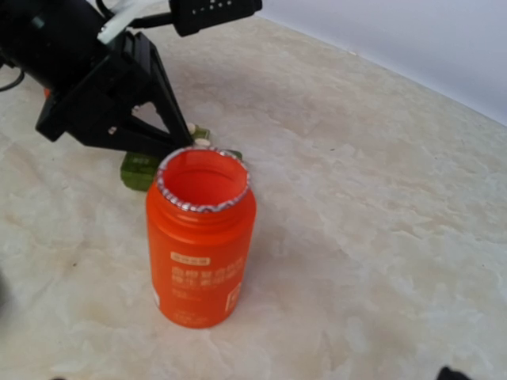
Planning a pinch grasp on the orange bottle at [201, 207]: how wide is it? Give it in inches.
2 in
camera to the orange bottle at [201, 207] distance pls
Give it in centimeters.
17 cm
